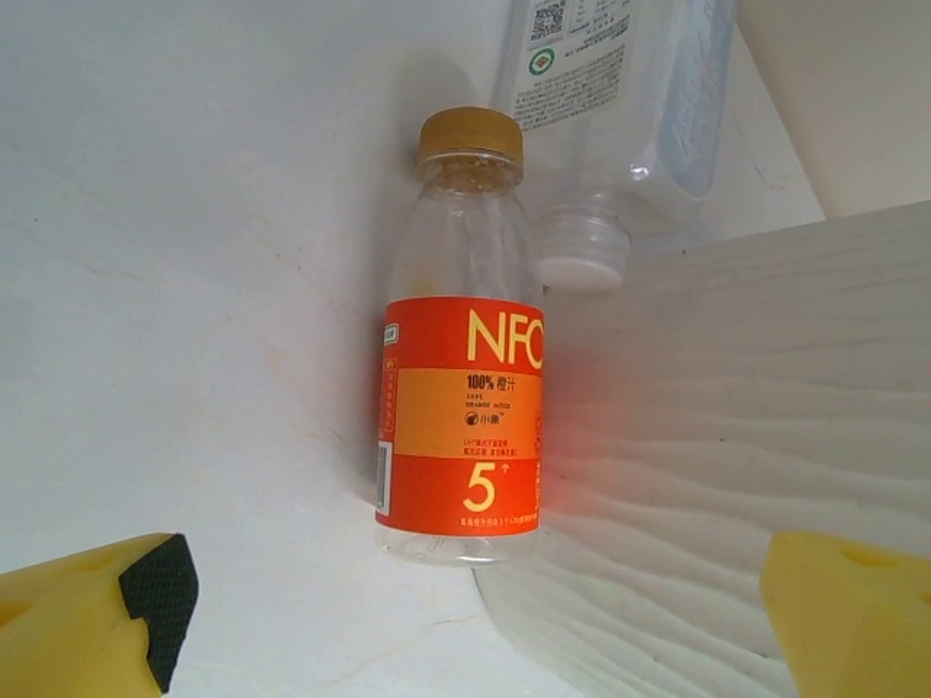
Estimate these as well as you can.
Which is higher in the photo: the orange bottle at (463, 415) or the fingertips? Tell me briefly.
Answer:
In the photo, the orange bottle at (463, 415) appears higher than the fingertips.
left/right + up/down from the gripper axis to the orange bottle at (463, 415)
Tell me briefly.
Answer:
It's 0.1 in left and 0.9 in down.
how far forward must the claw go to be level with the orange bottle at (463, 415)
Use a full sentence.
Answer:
The gripper's remaining advance to be level with the orange bottle at (463, 415) is 3.2 in.
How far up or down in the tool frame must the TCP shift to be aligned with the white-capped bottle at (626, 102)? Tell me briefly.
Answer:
Go 2.5 in up.
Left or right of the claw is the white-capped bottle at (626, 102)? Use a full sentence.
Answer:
With the gripper as reference, the white-capped bottle at (626, 102) sits to the right.
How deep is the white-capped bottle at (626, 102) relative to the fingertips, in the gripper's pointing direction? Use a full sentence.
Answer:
The forward distance from the fingertips along the gripper's axis to the white-capped bottle at (626, 102) is 6.4 in.
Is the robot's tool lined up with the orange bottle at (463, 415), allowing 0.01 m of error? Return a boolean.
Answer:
false
